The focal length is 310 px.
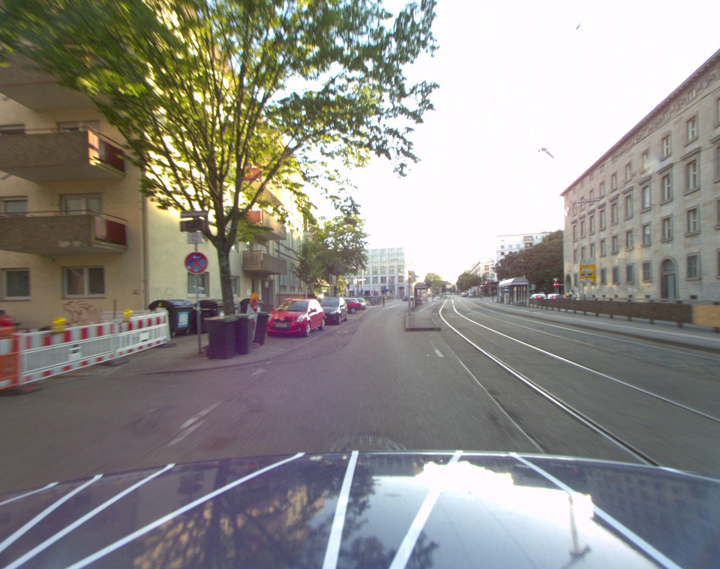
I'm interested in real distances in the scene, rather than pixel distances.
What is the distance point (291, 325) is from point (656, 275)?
134 feet

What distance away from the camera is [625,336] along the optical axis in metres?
10.5

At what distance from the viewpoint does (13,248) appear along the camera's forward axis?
10.1 metres

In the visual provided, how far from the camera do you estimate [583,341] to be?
10.2m

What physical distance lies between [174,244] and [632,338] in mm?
17406

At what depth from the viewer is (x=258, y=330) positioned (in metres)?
9.37

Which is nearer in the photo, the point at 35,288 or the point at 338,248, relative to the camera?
the point at 35,288

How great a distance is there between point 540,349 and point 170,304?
12618 mm

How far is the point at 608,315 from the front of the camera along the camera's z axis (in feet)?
51.4

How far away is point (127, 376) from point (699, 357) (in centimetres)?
1359

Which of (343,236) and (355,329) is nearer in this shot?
(355,329)

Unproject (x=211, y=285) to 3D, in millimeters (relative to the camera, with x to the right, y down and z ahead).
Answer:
(-7758, 103, 15855)

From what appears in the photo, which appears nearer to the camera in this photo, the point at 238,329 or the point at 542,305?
the point at 238,329

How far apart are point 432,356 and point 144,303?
10621 mm

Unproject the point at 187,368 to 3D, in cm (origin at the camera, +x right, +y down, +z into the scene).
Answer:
(-417, 204, 726)

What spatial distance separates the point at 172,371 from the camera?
717 cm

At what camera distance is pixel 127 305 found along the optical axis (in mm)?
11390

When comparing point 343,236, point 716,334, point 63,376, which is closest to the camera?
point 63,376

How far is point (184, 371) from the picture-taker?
6.99 metres

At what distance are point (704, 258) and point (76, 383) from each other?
41.8 metres

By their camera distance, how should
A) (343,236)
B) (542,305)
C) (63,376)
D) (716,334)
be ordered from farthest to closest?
(343,236) → (542,305) → (716,334) → (63,376)

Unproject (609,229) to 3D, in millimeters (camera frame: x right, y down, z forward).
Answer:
(34315, -7471, 43184)

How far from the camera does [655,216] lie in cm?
3367
